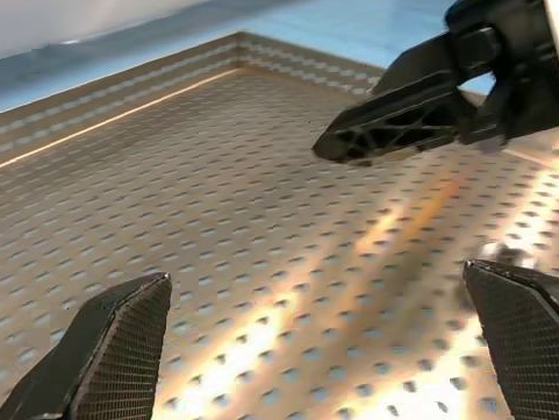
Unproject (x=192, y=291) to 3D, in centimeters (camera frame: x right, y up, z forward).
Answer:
(-5.3, -5.0, 28.1)

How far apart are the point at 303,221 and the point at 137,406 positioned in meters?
0.26

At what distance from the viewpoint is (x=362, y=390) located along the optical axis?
0.23 metres

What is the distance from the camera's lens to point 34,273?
29.6 centimetres

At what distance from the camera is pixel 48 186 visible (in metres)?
0.37

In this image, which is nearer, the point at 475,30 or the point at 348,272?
the point at 475,30

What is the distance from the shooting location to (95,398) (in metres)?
0.07

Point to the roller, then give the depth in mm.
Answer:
(506, 253), 300 mm

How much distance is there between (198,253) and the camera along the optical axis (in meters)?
0.31

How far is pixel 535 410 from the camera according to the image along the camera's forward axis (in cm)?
7.8

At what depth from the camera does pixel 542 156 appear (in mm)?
386

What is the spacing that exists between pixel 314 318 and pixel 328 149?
0.315 feet

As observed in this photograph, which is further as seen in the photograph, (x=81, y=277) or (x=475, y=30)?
(x=81, y=277)

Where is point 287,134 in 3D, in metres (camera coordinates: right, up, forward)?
(0.008, 0.070, 0.431)

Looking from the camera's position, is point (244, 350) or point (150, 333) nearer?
point (150, 333)

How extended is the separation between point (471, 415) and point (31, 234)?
0.30m

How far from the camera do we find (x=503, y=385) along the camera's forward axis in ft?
0.29

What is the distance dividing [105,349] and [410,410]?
19.0 cm
